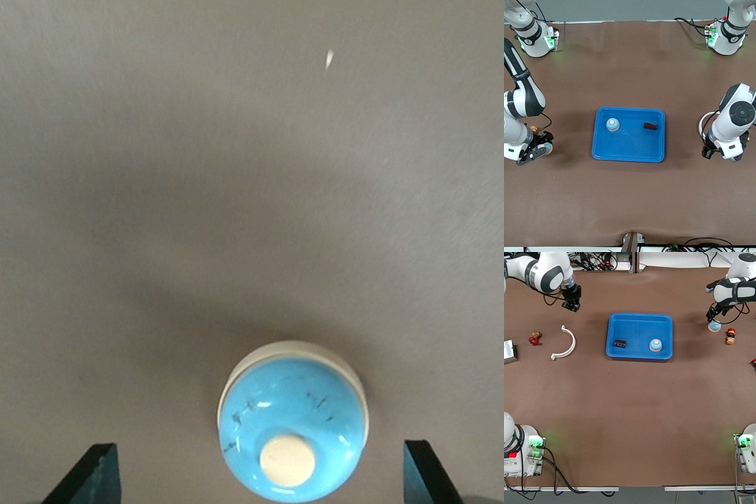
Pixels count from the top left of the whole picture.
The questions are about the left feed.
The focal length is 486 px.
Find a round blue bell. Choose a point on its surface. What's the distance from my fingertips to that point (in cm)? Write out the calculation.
Where the fingertips would meet: pixel (261, 450), depth ≈ 16.4 cm
Round blue bell: pixel (293, 421), depth ≈ 17.3 cm
Ahead = object depth − fingertip depth = 17.3 − 16.4 = 0.9 cm
Right of the fingertips ≈ 1.1 cm
Down from the fingertips ≈ -0.7 cm
Straight-line distance = √(ahead² + right² + down²) = √(0.9² + 1.1² + (-0.7)²) = 1.6 cm
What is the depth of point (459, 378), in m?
0.21
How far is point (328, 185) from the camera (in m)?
0.20
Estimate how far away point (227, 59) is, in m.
0.19
